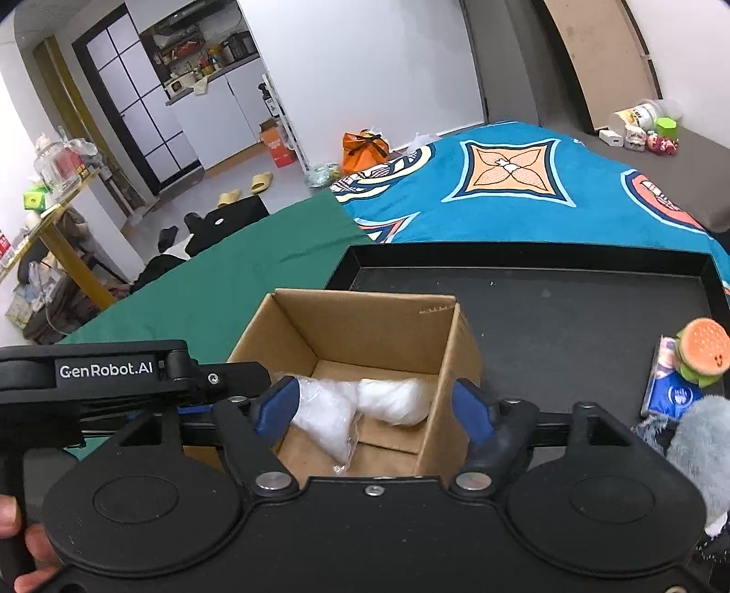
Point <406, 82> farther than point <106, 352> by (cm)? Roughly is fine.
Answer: by 123 cm
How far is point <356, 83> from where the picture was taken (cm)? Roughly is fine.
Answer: Maybe 127 cm.
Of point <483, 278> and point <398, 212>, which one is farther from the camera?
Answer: My answer is point <398, 212>.
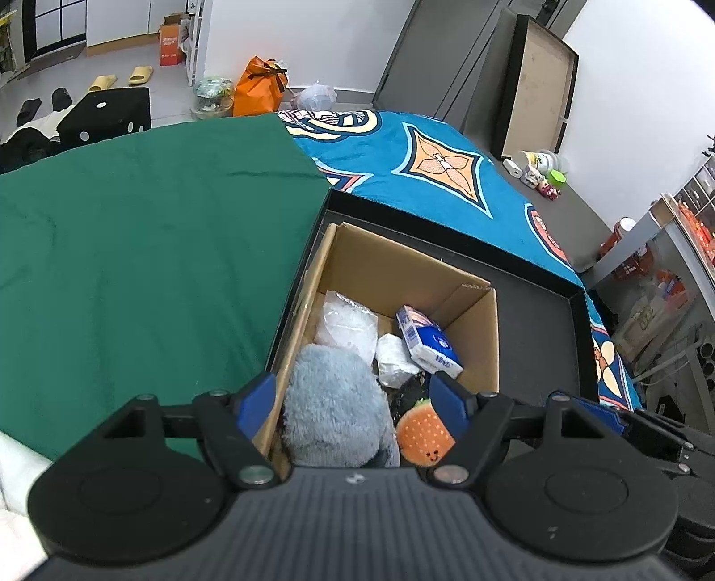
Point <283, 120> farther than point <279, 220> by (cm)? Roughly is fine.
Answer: by 12 cm
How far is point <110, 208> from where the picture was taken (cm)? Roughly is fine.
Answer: Maybe 33 cm.
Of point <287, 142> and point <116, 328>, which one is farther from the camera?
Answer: My answer is point <287, 142>.
